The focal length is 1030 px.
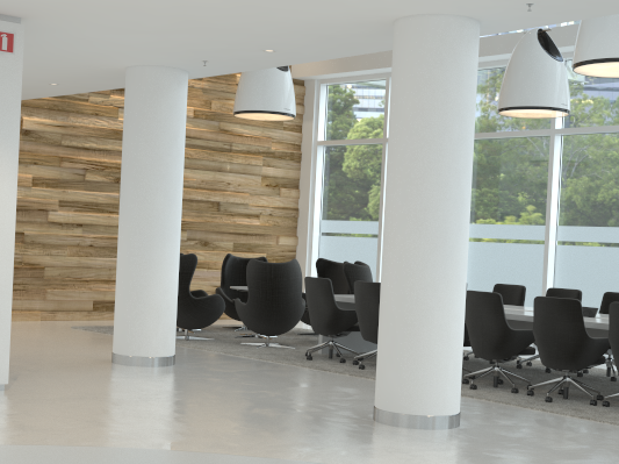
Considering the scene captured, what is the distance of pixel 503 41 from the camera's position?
50.6 ft

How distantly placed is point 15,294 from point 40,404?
24.7ft

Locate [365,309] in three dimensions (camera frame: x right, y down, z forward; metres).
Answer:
(0.61, 0.86, 11.35)

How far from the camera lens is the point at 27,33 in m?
9.14

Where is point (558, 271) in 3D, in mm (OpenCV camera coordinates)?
(3621, 581, 15229)

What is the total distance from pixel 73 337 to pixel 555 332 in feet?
20.9

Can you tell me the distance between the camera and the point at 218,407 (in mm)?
8200

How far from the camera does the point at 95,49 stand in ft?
32.1

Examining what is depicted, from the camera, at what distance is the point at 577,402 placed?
31.3 feet

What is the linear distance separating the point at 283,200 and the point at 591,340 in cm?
957

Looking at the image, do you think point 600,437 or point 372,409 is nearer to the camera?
point 600,437

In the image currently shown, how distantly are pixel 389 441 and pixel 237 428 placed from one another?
1.08 m

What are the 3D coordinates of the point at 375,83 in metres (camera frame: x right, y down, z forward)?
(1.13, -2.55, 17.83)

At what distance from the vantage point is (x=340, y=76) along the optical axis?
1798 cm

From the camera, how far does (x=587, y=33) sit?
952 cm

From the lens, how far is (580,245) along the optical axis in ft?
49.2

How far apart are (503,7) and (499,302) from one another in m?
3.37

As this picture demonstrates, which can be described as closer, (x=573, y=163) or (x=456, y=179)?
(x=456, y=179)

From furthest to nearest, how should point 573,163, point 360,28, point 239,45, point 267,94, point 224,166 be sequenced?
point 224,166 → point 573,163 → point 267,94 → point 239,45 → point 360,28

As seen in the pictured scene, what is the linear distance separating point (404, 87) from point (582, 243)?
310 inches

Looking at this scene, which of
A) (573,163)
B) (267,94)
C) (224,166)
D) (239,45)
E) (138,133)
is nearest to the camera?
(239,45)

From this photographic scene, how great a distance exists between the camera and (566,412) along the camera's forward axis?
8.92m

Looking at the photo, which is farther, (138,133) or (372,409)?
(138,133)
